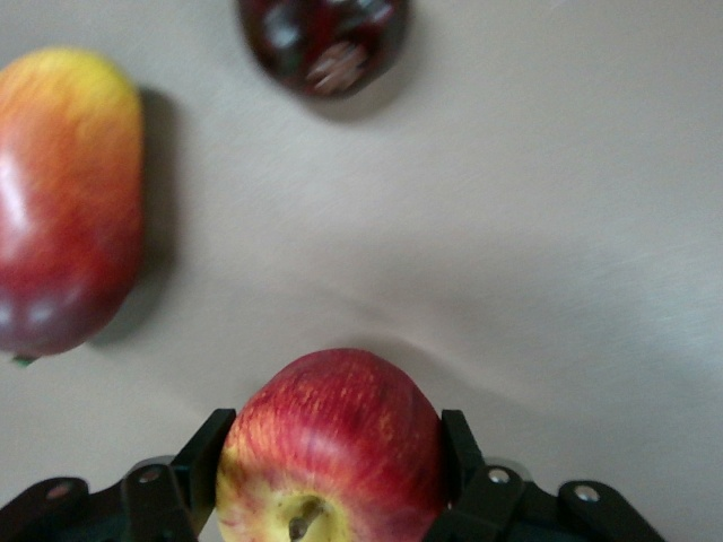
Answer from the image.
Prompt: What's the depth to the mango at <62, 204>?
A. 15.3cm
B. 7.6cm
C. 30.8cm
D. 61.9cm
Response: A

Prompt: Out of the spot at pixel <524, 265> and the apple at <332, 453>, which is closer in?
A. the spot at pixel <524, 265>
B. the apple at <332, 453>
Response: B

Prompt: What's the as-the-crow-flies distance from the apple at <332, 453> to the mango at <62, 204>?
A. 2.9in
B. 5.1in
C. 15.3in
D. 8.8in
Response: B

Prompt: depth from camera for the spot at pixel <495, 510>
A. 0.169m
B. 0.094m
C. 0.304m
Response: B

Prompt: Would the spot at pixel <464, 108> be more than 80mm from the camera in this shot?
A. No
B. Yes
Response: B

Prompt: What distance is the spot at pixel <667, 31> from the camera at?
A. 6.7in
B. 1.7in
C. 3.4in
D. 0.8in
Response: A

